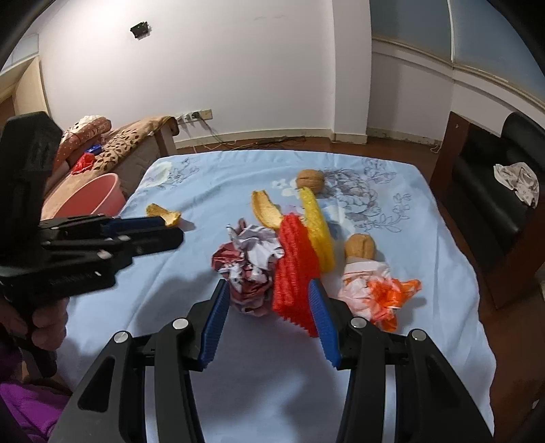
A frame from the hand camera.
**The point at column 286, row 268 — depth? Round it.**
14 cm.

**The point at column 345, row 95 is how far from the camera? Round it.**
124 cm.

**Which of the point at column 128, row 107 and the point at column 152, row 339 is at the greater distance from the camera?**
The point at column 128, row 107.

